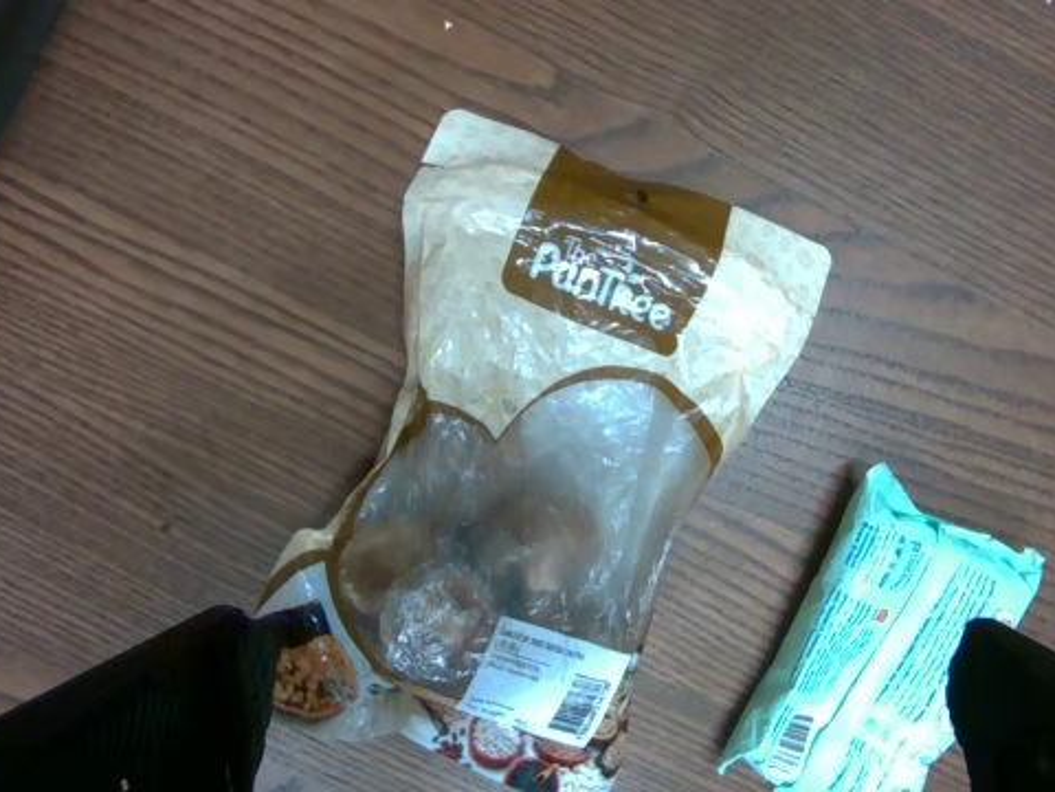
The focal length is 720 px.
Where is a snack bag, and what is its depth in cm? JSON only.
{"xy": [614, 298], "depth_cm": 25.3}
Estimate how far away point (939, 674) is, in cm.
25.9
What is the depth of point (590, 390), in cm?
25.1
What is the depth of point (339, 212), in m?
0.264
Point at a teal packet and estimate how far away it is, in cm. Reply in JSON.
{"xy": [845, 729], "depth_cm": 26.3}
